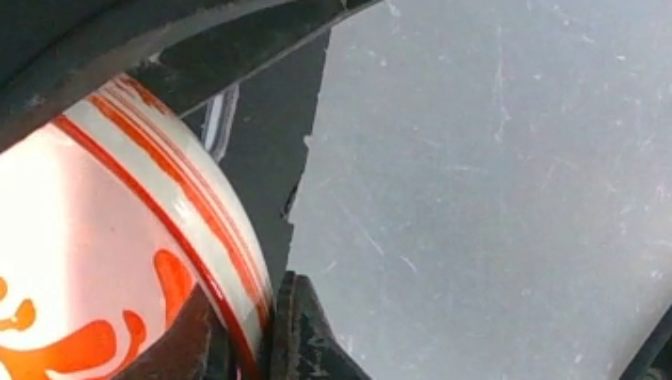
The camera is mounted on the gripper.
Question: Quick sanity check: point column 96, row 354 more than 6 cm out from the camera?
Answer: Yes.

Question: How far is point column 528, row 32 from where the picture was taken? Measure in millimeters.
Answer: 480 mm.

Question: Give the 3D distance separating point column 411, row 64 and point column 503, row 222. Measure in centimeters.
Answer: 11.4 cm.

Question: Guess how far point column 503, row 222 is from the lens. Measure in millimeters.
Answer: 476 mm.

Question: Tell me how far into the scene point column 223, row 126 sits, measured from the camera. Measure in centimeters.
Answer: 35.8 cm.

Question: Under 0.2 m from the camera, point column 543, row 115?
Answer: No.

